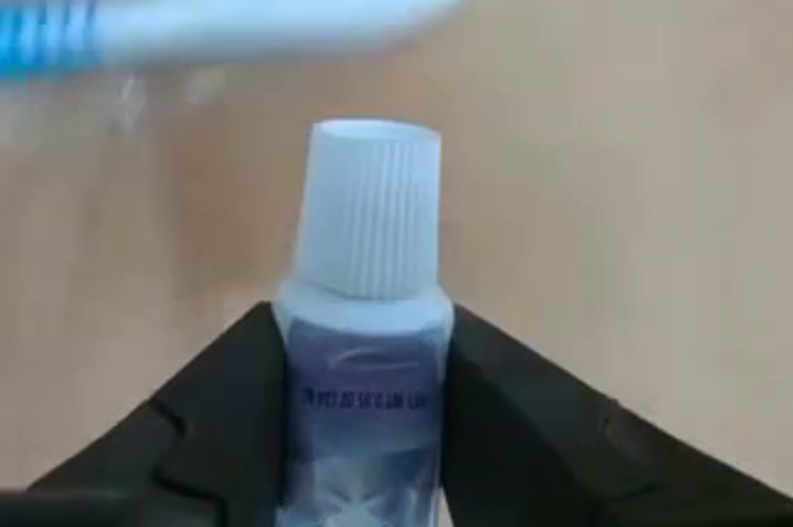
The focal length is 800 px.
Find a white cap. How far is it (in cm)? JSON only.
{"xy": [365, 254], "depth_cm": 9.1}
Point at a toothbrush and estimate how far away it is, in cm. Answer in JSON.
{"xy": [328, 3], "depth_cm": 13.3}
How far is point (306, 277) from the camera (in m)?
0.094
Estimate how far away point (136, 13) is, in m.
0.132
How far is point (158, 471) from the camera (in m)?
0.061
